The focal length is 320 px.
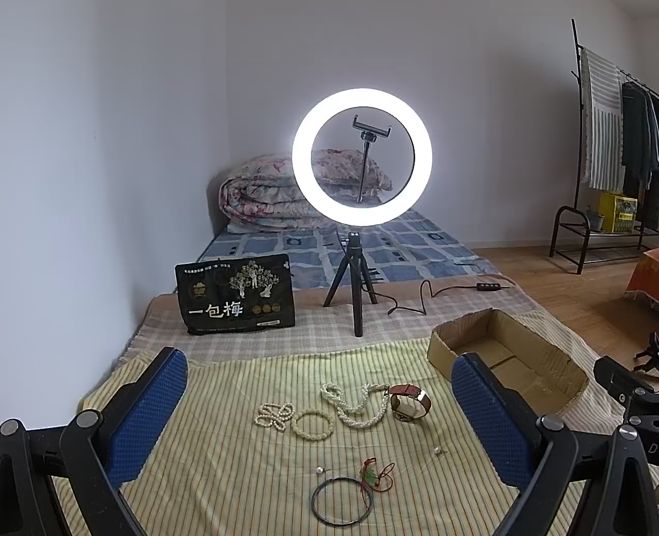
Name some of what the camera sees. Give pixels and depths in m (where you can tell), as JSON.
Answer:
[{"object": "pearl bracelet", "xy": [311, 425]}, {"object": "red cord charm", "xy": [374, 478]}, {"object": "dark bangle", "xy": [343, 500]}, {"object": "yellow striped cloth", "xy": [221, 500], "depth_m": 0.287}, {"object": "tripod", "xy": [356, 264], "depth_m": 0.638}, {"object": "black printed bag", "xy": [234, 294], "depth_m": 0.615}]

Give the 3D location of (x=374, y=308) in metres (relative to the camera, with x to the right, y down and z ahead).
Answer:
(0.101, 0.091, 0.712)

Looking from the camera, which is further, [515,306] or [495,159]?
[495,159]

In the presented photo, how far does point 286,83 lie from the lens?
1.54m

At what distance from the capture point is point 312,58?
1497 millimetres

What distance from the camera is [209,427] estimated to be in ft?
1.28

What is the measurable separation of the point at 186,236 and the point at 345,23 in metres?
1.46

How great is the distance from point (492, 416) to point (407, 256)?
1010mm

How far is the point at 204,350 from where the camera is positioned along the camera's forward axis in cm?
56.5

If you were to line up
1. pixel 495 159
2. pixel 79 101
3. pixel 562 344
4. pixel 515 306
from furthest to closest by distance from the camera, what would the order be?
pixel 495 159
pixel 515 306
pixel 562 344
pixel 79 101

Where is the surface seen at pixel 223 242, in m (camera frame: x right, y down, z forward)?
(-0.430, -0.102, 1.249)

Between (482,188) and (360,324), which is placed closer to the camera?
(360,324)

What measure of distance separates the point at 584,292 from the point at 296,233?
5.192 feet

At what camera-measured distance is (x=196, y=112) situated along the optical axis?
1.05 m

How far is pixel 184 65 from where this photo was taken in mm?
861

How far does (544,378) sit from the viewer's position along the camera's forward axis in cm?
43.8

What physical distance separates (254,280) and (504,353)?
503 millimetres

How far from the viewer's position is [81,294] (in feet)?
1.39
